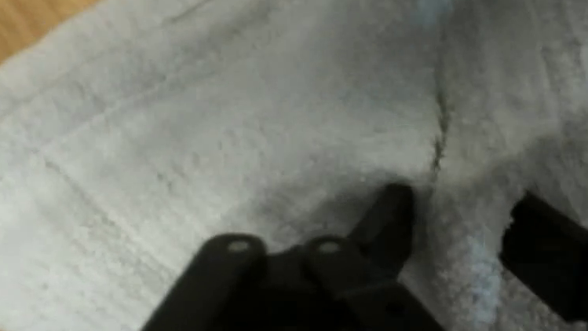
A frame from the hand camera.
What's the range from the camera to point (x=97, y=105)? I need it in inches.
Roughly 5.9 in.
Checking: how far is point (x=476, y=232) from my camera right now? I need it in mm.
Its depth is about 149 mm.
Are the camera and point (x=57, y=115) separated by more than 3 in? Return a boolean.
true
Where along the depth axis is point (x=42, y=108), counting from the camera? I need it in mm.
Looks like 151 mm.
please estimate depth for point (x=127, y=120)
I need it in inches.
Roughly 6.0 in from the viewpoint.
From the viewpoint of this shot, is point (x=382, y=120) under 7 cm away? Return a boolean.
false
